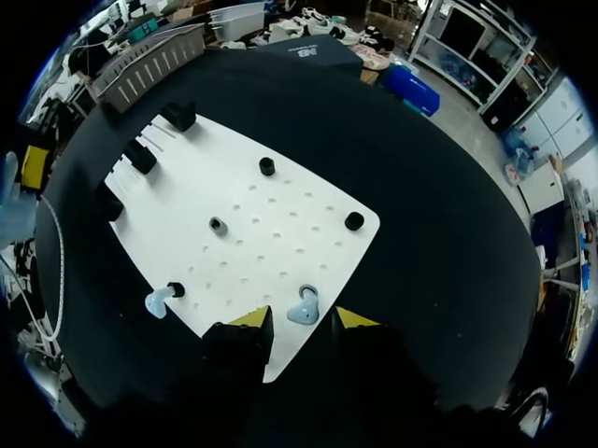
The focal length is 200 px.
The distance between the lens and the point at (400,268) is 0.147 m.
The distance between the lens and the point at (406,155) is 0.176 m.
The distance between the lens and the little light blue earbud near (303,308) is 0.101 m.
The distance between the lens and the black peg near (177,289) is 0.120 m.
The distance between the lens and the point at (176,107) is 0.148 m.
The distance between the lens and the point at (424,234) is 0.155 m.
